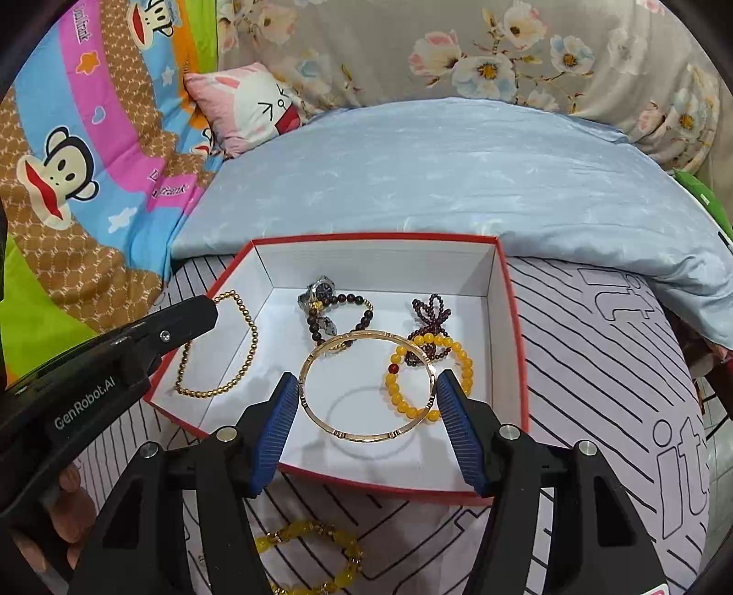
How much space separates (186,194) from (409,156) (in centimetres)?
42.1

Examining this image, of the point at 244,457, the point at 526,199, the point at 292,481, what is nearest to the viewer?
the point at 244,457

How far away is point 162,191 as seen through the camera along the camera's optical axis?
43.6 cm

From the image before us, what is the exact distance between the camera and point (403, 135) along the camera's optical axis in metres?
0.55

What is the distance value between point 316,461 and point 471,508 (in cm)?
10.5

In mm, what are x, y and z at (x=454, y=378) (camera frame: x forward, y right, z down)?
(109, 35, 29)

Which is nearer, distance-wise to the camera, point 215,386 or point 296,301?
point 215,386

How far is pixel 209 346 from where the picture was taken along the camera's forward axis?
210mm

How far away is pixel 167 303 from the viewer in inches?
12.53

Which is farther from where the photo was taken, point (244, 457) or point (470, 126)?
point (470, 126)

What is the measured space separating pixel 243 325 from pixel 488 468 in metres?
0.24

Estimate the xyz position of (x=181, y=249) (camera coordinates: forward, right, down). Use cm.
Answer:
(36.1, -28.6, -8.9)

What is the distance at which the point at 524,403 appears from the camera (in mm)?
112

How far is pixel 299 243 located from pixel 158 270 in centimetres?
28.3

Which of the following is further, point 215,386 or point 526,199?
point 526,199

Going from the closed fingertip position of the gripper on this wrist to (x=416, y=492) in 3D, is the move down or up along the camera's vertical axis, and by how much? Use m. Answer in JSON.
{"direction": "down", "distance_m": 0.037}

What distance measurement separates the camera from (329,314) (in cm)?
25.7

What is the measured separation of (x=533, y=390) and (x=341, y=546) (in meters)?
0.17

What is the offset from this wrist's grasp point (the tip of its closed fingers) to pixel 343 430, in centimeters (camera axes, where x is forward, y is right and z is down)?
(5.0, -1.8, 4.6)

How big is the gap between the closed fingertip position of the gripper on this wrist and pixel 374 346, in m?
0.10

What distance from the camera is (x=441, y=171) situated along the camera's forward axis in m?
0.37

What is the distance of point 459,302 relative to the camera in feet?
0.80

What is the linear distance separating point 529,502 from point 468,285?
210 millimetres

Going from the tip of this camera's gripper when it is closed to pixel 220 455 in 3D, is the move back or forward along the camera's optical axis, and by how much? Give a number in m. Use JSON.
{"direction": "back", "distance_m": 0.066}

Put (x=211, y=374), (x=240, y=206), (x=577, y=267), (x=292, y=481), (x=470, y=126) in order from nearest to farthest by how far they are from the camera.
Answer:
1. (x=292, y=481)
2. (x=211, y=374)
3. (x=577, y=267)
4. (x=240, y=206)
5. (x=470, y=126)

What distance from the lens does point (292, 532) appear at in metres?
0.13

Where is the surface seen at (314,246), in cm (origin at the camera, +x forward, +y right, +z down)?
(24.8, -4.8, -5.5)
